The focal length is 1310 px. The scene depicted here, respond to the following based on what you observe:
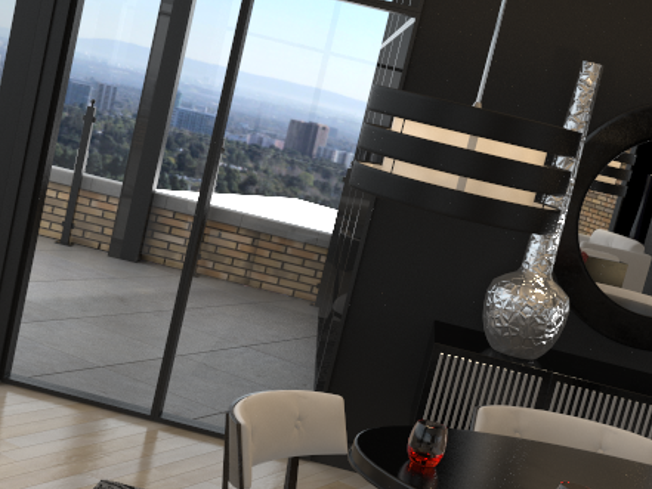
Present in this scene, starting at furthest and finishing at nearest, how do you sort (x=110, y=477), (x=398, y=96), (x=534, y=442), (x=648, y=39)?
(x=648, y=39) > (x=110, y=477) > (x=534, y=442) > (x=398, y=96)

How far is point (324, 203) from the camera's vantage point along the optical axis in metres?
5.80

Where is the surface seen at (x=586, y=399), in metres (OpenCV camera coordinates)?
(1.03, 0.62, 5.21)

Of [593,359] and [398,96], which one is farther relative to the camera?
[593,359]

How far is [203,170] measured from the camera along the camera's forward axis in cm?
582

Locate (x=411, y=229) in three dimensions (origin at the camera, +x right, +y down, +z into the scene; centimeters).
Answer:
(37, -6, 579)

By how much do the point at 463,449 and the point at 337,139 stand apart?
2.41 metres

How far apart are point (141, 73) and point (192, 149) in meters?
0.41

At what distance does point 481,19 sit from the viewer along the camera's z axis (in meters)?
5.68

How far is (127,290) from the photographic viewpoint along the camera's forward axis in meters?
5.90

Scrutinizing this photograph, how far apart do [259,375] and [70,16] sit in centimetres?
179

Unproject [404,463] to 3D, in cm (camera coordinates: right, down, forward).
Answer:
(20, 56, 332)

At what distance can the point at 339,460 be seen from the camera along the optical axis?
589cm

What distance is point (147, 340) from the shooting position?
5916mm

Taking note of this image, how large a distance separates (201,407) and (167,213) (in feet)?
2.95

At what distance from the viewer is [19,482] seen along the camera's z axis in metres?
4.71

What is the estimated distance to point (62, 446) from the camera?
523 cm

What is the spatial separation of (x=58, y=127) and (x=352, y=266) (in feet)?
4.78

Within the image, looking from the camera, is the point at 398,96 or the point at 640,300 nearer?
the point at 398,96

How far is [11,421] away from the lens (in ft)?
17.7

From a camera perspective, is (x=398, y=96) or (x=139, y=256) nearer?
(x=398, y=96)

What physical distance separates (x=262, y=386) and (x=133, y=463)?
2.80 feet

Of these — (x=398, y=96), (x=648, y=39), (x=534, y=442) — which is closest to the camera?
(x=398, y=96)
